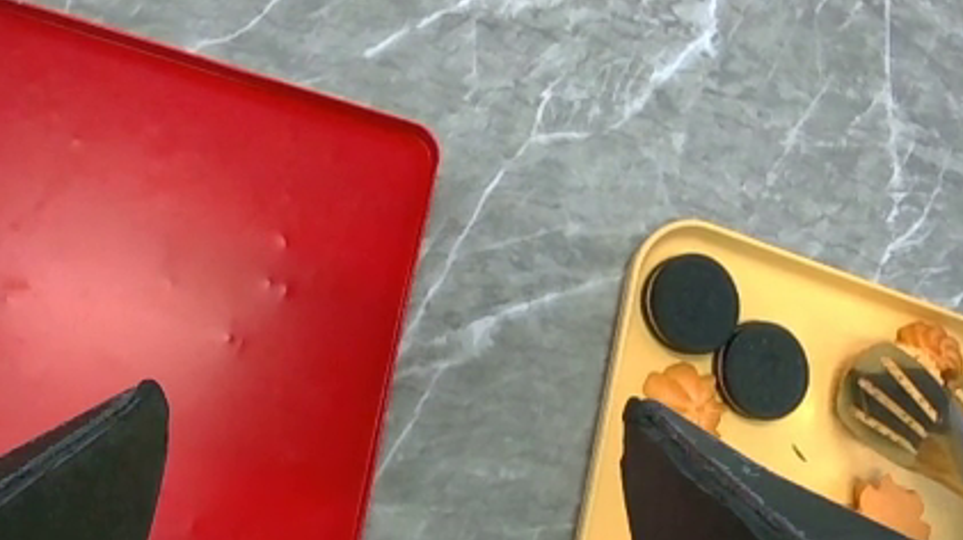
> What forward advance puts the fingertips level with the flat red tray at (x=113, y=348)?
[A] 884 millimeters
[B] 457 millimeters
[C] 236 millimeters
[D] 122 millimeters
D
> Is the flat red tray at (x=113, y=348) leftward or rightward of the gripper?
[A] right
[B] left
B
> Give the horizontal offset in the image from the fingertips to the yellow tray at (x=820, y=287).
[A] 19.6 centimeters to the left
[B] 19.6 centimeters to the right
B
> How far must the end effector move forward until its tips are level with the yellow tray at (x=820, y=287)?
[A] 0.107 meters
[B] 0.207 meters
B
